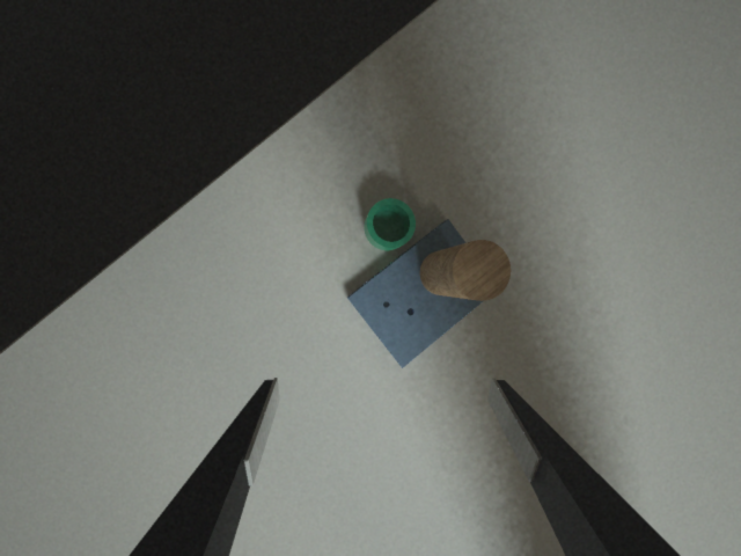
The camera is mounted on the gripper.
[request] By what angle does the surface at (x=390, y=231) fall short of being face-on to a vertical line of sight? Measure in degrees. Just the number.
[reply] 0
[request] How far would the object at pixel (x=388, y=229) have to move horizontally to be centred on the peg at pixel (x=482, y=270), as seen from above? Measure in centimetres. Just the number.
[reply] 5
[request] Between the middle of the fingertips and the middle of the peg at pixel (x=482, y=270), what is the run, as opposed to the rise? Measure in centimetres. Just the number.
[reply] 7
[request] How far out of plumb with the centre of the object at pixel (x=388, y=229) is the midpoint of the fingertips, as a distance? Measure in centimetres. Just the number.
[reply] 7
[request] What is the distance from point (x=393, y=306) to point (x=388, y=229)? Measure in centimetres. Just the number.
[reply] 5
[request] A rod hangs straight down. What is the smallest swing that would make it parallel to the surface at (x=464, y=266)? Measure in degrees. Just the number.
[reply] 90
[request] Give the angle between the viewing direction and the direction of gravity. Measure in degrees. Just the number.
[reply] 7
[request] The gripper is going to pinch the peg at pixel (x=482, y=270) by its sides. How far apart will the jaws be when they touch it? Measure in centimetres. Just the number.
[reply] 3
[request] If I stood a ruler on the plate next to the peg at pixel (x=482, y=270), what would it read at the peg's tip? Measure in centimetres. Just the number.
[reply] 6
